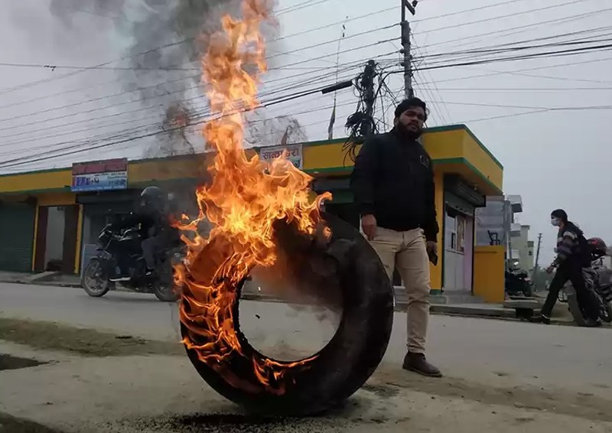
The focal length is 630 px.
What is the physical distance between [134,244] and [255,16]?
25.8 feet

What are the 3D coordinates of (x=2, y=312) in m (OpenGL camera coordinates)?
(-3.85, -1.22, -7.93)

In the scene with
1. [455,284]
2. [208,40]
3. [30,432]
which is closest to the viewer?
[30,432]

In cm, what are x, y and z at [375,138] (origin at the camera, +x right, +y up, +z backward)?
(48, 53, -430)

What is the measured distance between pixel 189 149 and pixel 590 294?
677cm

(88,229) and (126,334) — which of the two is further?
(88,229)

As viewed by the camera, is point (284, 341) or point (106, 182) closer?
point (284, 341)

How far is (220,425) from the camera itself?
2898 millimetres

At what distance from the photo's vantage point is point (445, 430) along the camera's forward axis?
283 centimetres

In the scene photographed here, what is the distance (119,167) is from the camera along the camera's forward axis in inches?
821

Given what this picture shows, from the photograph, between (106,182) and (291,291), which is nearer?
(291,291)

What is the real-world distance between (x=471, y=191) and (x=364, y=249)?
16.0m

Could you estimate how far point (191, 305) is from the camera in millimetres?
3105

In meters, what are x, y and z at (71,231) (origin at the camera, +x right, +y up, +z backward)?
(-8.64, -0.55, -23.03)

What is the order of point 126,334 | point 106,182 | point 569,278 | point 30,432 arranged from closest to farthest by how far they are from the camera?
1. point 30,432
2. point 126,334
3. point 569,278
4. point 106,182

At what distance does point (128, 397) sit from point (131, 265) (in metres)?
7.92

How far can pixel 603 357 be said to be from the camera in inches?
225

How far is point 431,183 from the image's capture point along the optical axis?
446 centimetres

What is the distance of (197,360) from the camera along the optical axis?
3064mm

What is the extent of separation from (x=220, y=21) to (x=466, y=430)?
9.64 feet

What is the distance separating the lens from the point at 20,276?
21.6 meters

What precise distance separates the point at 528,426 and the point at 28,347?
4312 mm

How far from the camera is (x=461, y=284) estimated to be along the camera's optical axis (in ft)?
60.1
